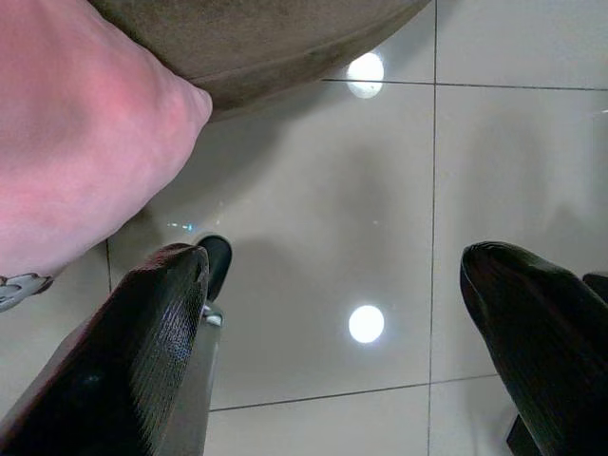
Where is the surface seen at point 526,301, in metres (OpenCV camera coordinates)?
(0.043, 0.015, 0.074)

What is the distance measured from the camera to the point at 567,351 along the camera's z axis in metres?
0.06

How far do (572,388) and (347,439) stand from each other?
0.75m

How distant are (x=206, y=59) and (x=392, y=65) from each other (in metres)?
0.47

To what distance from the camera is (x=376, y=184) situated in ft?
2.21

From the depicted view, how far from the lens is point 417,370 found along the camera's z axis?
726 mm

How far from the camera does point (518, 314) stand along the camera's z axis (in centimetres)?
7.7

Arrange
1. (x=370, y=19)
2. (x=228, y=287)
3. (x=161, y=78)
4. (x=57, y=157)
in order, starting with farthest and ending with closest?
(x=228, y=287) > (x=370, y=19) > (x=161, y=78) > (x=57, y=157)

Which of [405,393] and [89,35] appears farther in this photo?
[405,393]

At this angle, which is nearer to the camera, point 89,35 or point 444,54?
point 89,35

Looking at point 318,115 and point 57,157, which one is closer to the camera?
point 57,157

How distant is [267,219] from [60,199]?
459 mm

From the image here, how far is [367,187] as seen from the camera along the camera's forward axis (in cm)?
67.2

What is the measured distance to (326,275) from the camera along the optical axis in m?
0.67

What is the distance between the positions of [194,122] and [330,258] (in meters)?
0.42

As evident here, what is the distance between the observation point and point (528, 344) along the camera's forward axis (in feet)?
0.24

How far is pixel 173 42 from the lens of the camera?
0.27m

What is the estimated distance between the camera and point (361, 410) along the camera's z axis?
710 mm

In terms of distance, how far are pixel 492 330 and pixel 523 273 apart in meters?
0.02

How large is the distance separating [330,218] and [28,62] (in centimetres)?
53.4

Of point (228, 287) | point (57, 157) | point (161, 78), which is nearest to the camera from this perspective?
point (57, 157)

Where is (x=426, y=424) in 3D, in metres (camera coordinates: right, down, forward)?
(0.237, 0.385, 0.738)

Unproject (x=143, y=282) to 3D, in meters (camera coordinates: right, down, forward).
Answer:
(-0.031, 0.011, 0.075)
